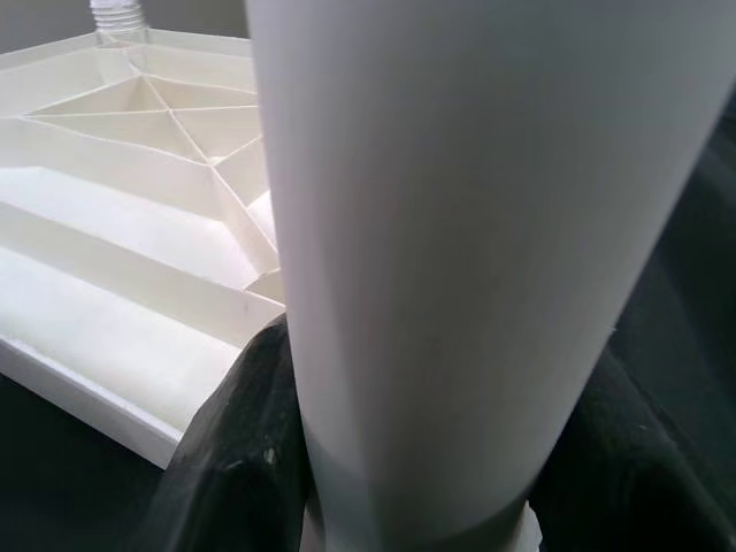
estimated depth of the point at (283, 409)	60 millimeters
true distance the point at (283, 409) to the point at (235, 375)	10 millimeters
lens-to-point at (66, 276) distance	211 millimeters
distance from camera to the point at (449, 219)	47 millimeters
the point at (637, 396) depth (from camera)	60 millimeters
